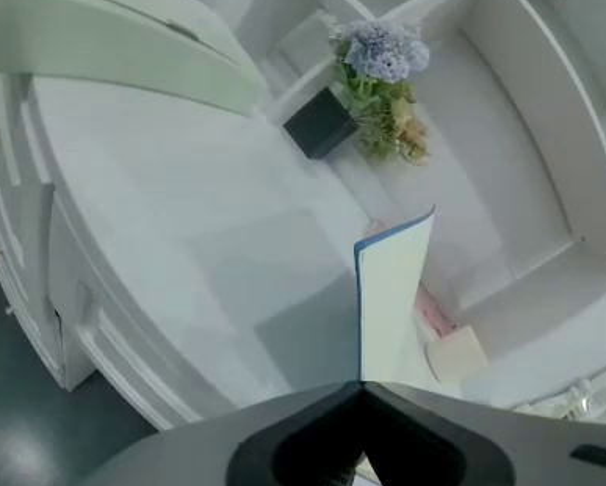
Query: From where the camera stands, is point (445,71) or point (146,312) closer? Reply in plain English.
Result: Between point (445,71) and point (146,312), the one more in the foreground is point (146,312).
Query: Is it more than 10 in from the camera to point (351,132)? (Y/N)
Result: Y
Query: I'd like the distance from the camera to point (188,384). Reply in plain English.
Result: Point (188,384) appears at a camera distance of 4.1 in.
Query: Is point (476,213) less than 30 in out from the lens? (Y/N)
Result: Y
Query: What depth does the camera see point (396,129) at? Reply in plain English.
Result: In this image, the depth of point (396,129) is roughly 18.0 in.
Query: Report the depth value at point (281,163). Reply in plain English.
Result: The camera is separated from point (281,163) by 13.8 in.
